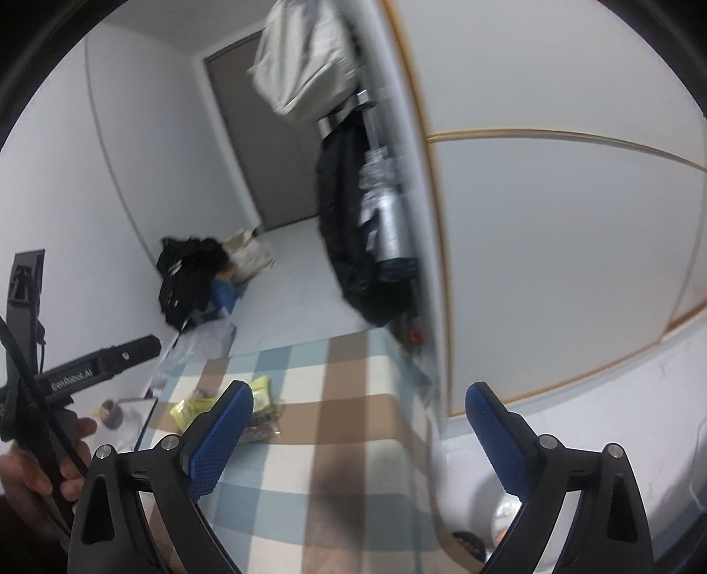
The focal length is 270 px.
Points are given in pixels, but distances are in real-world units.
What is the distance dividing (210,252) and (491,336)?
1338 mm

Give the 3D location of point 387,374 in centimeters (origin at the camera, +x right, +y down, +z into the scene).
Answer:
(3.5, 8.7, 34.1)

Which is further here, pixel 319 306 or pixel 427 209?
pixel 319 306

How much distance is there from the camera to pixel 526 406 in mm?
550

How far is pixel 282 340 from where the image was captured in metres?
1.13

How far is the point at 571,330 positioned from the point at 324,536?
0.51m

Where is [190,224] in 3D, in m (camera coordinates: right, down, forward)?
(-1.130, -0.542, 1.503)

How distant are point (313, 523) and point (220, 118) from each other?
273.1cm

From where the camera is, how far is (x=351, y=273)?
528mm

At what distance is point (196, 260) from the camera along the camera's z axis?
1.19 metres

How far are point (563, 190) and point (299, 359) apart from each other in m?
0.44

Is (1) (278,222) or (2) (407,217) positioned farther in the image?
(1) (278,222)

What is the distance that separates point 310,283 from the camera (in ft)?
4.75

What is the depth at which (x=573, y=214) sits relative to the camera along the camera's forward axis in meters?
0.27

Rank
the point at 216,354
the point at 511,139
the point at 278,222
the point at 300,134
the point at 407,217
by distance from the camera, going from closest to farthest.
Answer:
the point at 511,139
the point at 407,217
the point at 216,354
the point at 300,134
the point at 278,222

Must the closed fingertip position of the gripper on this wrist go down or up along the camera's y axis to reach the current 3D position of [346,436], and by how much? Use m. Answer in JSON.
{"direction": "down", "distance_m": 0.111}

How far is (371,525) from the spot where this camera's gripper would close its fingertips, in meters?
0.18

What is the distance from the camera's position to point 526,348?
1.398 feet

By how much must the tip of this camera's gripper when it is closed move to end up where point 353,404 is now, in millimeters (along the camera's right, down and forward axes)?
(-9, 82, 187)

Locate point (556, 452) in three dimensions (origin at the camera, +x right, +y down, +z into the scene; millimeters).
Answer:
(58, 44, 57)

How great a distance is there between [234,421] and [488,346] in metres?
0.42

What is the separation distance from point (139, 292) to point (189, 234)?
1.986 ft

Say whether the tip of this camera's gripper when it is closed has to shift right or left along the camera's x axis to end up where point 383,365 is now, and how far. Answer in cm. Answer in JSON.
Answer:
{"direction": "right", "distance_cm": 3.0}

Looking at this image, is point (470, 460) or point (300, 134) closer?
point (470, 460)

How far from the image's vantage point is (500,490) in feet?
1.54

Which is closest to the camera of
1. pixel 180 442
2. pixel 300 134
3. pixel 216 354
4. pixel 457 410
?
pixel 180 442

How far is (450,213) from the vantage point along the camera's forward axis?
286 mm
